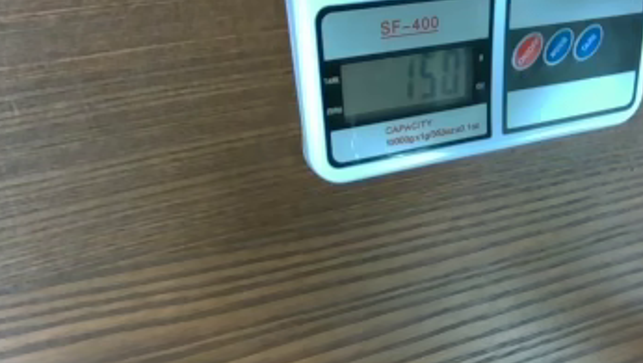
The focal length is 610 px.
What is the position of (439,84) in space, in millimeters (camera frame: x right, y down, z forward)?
(43, -35, 218)

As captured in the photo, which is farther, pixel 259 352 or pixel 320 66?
pixel 259 352

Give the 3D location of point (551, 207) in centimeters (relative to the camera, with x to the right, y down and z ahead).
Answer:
(10.5, 1.2, 26.8)

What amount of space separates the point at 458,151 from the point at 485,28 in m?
0.046

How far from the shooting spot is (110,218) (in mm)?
211

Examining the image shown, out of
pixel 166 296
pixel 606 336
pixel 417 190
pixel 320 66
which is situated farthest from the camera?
pixel 606 336

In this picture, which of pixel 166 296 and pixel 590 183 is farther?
pixel 590 183

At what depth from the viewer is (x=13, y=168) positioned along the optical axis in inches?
7.83

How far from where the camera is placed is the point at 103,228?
21.1 centimetres

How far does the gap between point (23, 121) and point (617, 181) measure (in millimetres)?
248

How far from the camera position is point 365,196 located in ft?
0.782

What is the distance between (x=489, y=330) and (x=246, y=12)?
0.174 meters

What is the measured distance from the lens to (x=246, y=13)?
21.0cm

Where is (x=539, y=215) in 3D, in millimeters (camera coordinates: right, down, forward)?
(99, 15, 267)

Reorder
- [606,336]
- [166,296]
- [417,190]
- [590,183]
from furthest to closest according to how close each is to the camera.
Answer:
[606,336] → [590,183] → [417,190] → [166,296]

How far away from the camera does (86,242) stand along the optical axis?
21.0 cm

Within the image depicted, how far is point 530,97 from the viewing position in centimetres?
23.3

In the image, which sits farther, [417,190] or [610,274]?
[610,274]

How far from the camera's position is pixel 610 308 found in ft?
0.960

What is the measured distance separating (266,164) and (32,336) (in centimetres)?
9.9

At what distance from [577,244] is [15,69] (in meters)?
0.239

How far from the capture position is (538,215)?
0.874 ft

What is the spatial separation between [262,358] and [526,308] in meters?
0.126
